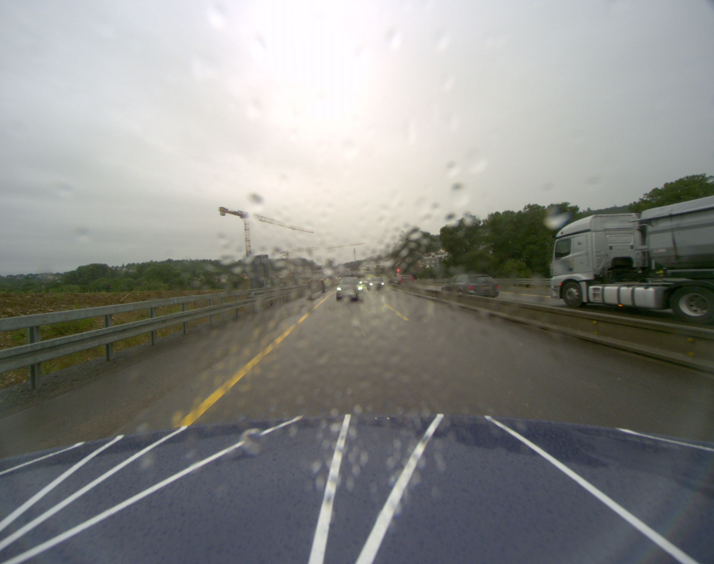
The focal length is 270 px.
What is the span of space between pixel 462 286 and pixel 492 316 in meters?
5.25

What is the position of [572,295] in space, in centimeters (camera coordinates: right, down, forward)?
(880, 53, 1151)

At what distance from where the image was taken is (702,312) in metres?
7.43

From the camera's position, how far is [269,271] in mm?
16436

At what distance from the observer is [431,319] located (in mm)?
9990

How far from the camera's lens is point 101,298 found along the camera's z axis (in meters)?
13.9

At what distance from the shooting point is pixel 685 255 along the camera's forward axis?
764 centimetres

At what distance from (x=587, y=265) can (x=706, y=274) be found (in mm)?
3031

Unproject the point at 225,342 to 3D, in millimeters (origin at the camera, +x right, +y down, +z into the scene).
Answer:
(-3634, 1653, 7415)

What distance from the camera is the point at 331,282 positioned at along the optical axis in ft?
162

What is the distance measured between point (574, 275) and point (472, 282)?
392 cm

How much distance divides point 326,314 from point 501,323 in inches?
266

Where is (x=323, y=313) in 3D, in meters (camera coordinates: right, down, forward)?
(-1.57, 1.42, 12.52)

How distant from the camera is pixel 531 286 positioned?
28.5m

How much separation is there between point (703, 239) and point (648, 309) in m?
2.29

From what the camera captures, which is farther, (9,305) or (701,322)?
(9,305)

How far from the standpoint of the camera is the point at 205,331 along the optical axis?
9367 mm

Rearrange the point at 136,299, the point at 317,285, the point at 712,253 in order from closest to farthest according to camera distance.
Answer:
the point at 712,253 → the point at 136,299 → the point at 317,285

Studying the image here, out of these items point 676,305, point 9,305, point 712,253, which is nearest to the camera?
point 712,253

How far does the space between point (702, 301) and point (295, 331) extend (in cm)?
1108

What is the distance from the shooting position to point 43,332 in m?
4.24

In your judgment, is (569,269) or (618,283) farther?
(569,269)

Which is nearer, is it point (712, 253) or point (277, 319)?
point (712, 253)
